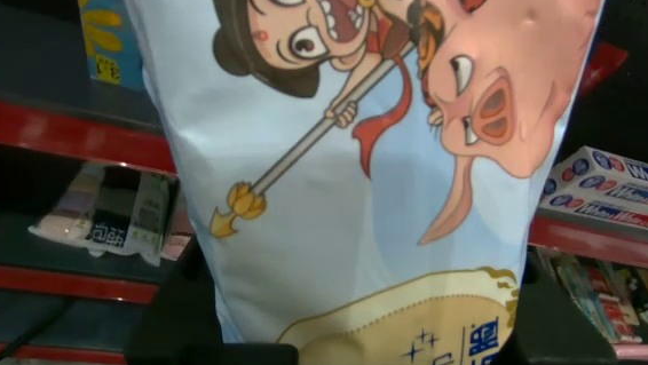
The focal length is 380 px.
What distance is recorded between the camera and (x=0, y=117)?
0.324m

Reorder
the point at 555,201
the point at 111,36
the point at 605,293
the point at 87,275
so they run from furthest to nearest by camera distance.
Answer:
1. the point at 605,293
2. the point at 87,275
3. the point at 555,201
4. the point at 111,36

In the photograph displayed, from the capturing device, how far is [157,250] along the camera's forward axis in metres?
0.685

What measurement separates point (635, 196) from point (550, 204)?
0.094 meters

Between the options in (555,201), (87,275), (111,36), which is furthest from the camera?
(87,275)

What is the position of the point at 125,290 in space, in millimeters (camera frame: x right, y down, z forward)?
(-360, 195, 665)

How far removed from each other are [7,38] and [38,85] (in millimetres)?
73

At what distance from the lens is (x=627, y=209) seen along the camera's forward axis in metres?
0.478

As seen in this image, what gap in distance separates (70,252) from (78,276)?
0.046 meters

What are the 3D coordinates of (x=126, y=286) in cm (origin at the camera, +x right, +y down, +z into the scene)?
(-35.5, 18.8, 66.1)

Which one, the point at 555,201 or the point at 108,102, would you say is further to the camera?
the point at 555,201

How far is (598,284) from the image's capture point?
1.029 meters

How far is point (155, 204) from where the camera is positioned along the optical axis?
2.364 ft

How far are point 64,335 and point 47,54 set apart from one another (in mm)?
832

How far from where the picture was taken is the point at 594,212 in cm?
48.3

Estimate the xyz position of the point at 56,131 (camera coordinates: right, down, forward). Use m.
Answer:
(-0.246, -0.047, 0.335)

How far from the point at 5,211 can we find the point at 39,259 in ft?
0.393

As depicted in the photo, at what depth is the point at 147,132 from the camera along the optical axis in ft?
1.150

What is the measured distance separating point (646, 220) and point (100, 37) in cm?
67.0

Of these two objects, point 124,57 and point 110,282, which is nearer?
point 124,57

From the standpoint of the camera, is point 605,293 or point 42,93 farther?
point 605,293

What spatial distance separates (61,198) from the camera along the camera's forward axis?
0.679 m

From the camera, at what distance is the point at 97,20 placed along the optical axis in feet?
1.042
